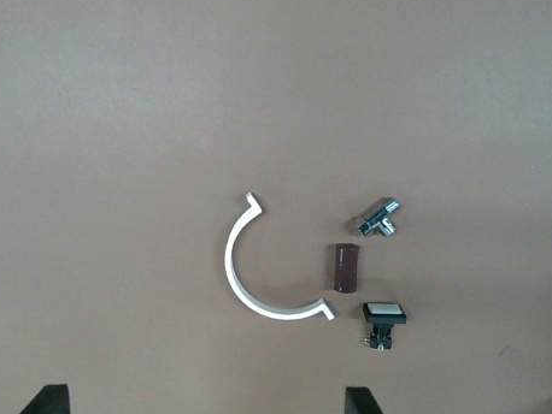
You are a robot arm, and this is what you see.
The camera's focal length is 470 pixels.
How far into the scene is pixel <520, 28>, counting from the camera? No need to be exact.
Roughly 0.60 meters
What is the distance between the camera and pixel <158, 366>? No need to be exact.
Roughly 0.65 meters
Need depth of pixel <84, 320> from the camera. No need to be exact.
Roughly 0.64 meters
